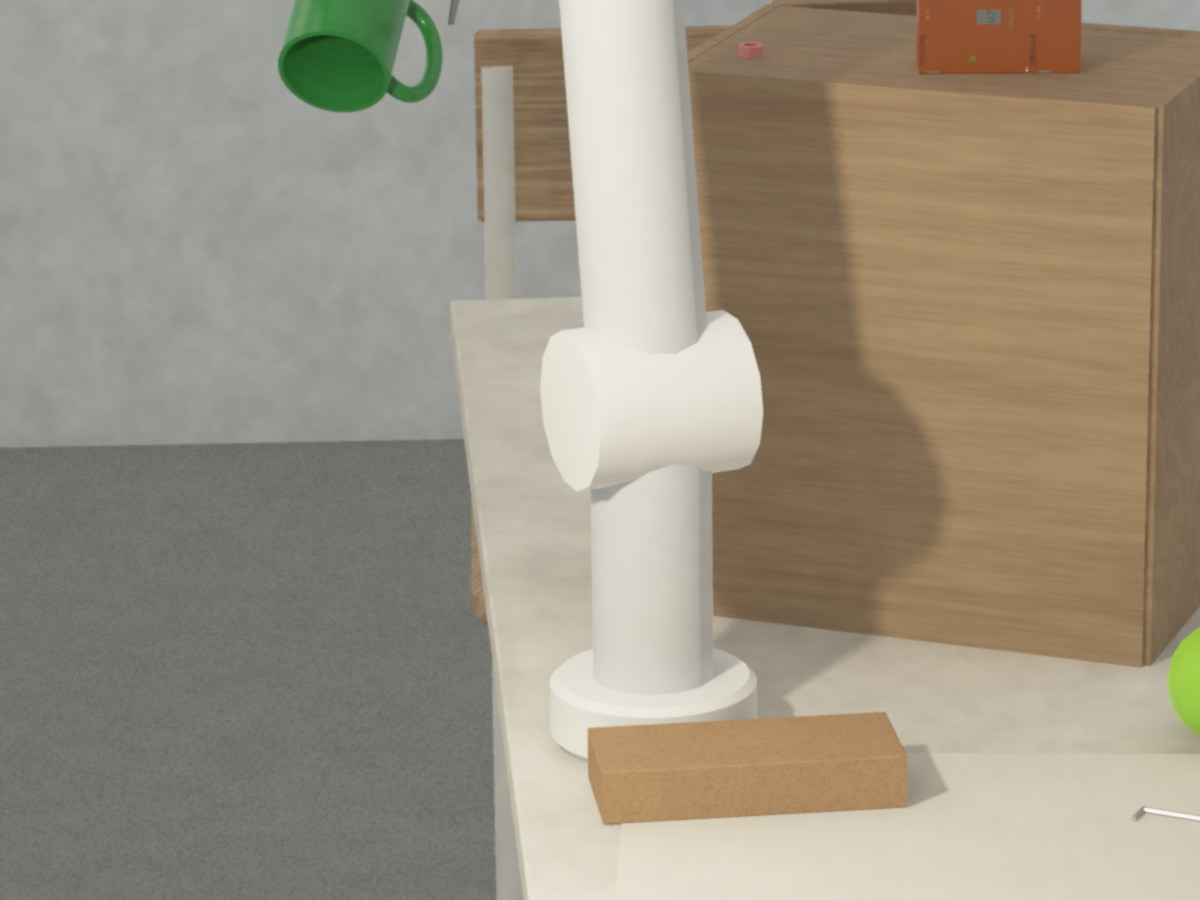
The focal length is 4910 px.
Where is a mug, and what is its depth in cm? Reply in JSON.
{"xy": [354, 52], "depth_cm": 292.8}
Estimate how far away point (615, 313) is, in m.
2.54
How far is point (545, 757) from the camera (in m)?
2.60
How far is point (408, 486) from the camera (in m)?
5.85
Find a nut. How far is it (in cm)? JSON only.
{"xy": [750, 50], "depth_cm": 274.1}
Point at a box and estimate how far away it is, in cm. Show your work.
Location: (746, 767)
Endpoints: (588, 776), (907, 759)
Size in pixels = √((907 − 588)² + (776 − 759)²) = 319 px
True size ≈ 16.5 cm
Distance = focal length × true size ÷ size in pixels = 4910 × 16.5 ÷ 319 = 254.0 cm
